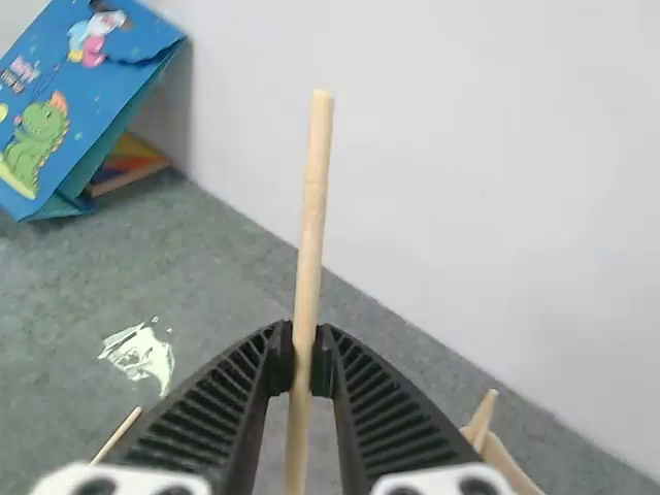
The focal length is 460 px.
How much farther away does the spot at column 207, row 262 sit than the white wall at column 495, row 156? 0.135 m.
The spot at column 53, row 241 is less than 0.27 m from camera, true? Yes or no? No.
Estimate the camera's range to the spot at column 417, row 367. 0.477 m.
Depth reading at the spot at column 339, row 125? 0.454 m.
